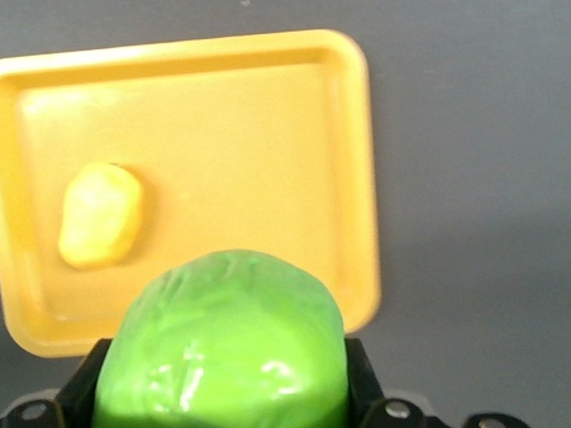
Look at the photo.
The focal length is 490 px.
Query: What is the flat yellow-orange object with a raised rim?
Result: It is a tray.
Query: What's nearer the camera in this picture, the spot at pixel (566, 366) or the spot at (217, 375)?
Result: The spot at (217, 375).
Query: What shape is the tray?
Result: The tray is rectangular with rounded corners.
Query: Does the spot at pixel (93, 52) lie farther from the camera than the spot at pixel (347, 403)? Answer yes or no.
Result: Yes.
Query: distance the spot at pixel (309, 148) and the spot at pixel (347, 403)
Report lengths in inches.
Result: Approximately 12.8 in.
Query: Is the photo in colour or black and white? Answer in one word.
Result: Colour
